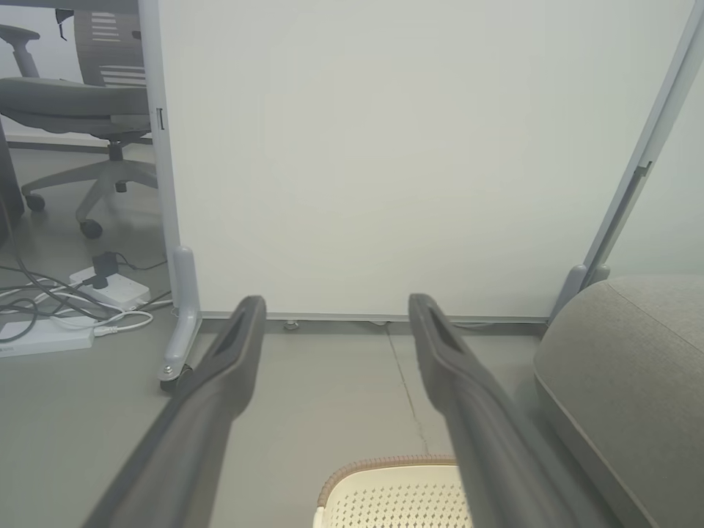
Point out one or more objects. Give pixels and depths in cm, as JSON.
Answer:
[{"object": "office chair", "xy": [72, 110], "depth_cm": 103.5}]

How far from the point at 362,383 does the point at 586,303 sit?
442mm

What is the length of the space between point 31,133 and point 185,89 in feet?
7.17

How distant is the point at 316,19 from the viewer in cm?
55.4

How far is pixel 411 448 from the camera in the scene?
2.102 ft

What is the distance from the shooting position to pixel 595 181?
0.79m

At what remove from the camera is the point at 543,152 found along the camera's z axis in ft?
2.41

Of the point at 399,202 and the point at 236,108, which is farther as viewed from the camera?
the point at 399,202

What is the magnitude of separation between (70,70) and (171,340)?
1.98 meters

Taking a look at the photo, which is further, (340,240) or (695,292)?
(340,240)

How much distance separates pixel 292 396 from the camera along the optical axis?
2.346 feet

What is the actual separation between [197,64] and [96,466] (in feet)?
2.16

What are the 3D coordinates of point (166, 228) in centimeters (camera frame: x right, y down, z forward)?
(-36.1, -6.9, 68.7)

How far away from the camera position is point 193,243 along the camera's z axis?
28.24 inches

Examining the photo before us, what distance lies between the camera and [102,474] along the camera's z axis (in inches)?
21.11

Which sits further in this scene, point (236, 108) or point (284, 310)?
point (284, 310)

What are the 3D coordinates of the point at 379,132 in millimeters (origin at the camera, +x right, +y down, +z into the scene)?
(51, -244, 662)

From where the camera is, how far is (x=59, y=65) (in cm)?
178.6
